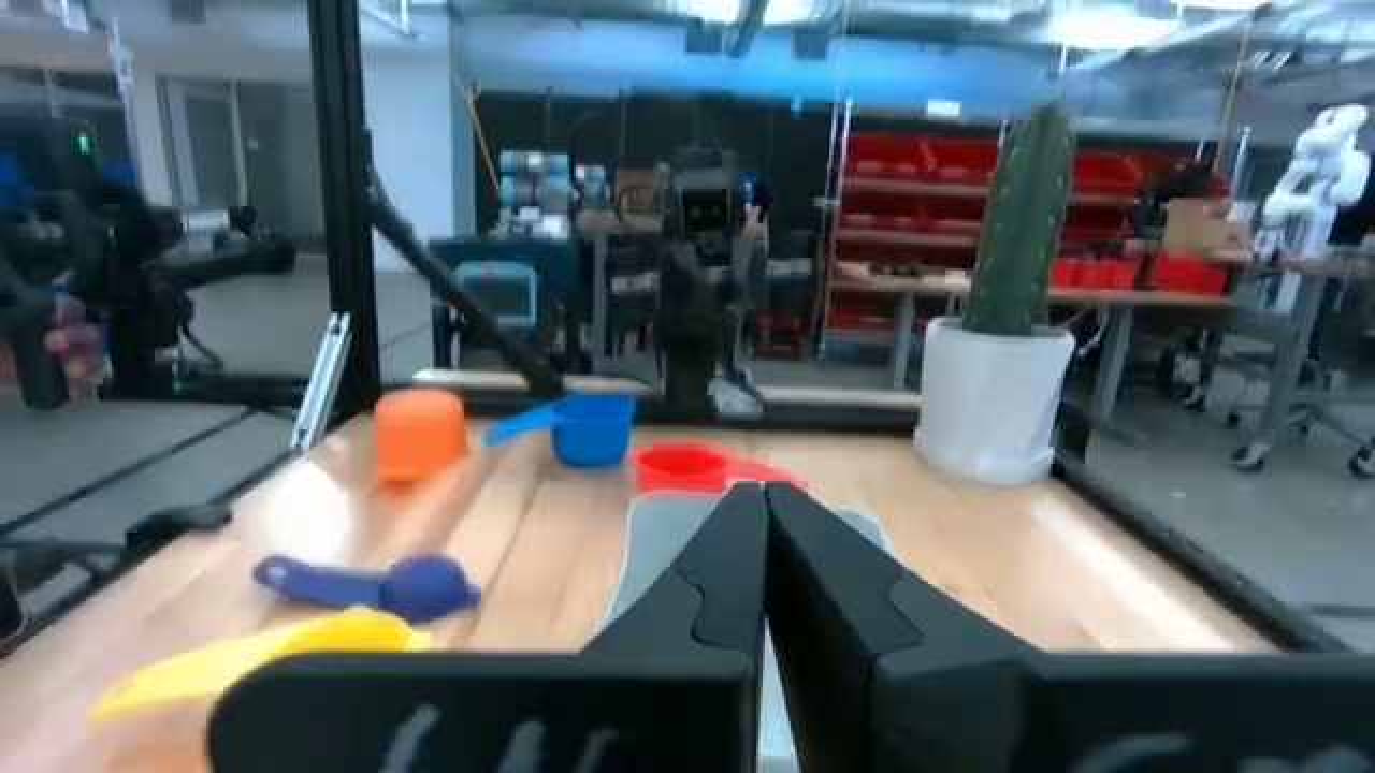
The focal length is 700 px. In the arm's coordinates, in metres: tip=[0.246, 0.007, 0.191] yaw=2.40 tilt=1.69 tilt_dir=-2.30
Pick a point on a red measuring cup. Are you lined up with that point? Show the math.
Red measuring cup: pixel (695, 469)
Where the gripper would land if it went straight down: below the image
Gap right in the image ≈ -0.003 m
Gap up in the image ≈ 0.423 m
Image right, in the arm's axes = (cos(yaw), sin(yaw)) = (cos(2.40), sin(2.40)) = (-0.737, 0.675)
Image up, in the arm's axes = (-sin(yaw), cos(yaw)) = (-0.675, -0.737)
Move = gap right × image right + gap up × image up = -0.003 × (-0.737, 0.675) + 0.423 × (-0.675, -0.737) = (-0.283, -0.314) m
Target = tip + move = (0.246, 0.007) + (-0.283, -0.314) = (-0.037, -0.307) m
Length of the move = √((-0.283)² + (-0.314)²) = 0.423 m
Lined up (within 0.02 m)? 0.423 ≥ 0.02, so no
